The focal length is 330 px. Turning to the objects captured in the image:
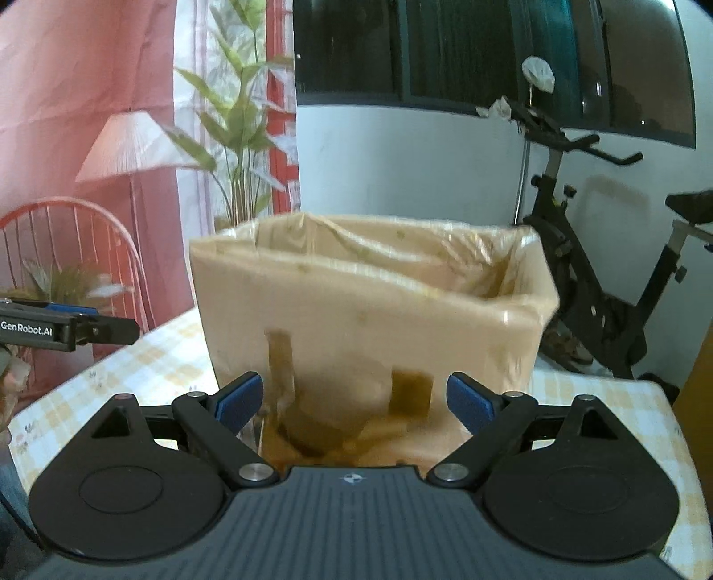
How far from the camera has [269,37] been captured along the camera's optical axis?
2.164 ft

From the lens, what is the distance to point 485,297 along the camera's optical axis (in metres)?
0.35

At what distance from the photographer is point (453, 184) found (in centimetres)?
137.5

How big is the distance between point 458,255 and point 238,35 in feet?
2.42

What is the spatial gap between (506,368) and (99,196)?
2.136ft

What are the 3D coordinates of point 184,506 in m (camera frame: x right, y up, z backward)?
(-0.028, -0.036, -0.042)

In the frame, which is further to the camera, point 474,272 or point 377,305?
point 474,272

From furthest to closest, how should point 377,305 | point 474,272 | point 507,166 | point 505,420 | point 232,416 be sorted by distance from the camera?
point 507,166 → point 474,272 → point 377,305 → point 232,416 → point 505,420

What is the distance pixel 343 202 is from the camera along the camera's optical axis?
49.37 inches

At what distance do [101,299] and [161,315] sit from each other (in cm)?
15.3

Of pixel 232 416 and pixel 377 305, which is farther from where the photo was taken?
pixel 377 305

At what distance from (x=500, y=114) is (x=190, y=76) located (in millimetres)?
1395

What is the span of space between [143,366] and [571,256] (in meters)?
1.32

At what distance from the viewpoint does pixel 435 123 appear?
1.25 meters

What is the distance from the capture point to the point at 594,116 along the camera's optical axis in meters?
1.07

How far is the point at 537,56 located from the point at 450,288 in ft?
5.87

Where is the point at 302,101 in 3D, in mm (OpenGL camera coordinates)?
(-184, 716, -1082)

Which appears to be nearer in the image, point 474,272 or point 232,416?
point 232,416

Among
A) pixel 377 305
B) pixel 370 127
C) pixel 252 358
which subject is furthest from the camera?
pixel 370 127

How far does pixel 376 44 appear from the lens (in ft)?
3.92

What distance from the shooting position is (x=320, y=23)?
3.528ft

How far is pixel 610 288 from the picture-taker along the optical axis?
1071 millimetres

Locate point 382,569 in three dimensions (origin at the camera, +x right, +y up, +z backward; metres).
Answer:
(0.004, -0.038, -0.034)
